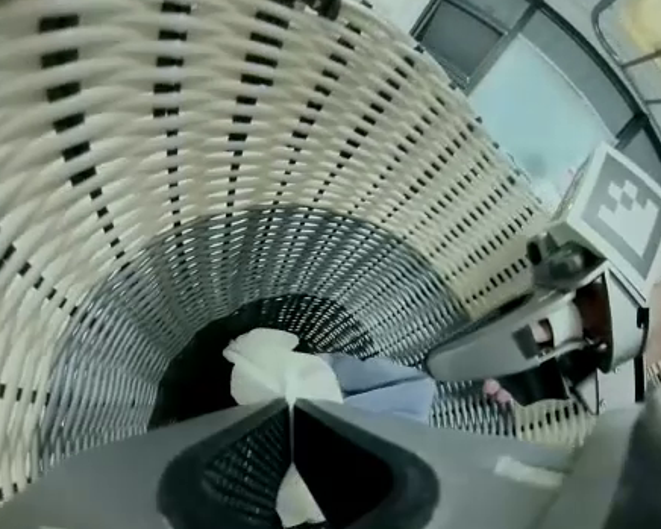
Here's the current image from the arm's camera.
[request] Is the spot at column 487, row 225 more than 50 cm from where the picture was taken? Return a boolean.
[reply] false
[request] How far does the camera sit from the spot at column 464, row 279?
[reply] 24.3 cm
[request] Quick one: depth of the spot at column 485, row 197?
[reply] 21.5 cm
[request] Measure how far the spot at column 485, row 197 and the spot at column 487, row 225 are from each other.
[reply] 2.8 cm
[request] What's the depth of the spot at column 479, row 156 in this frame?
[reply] 19.2 cm
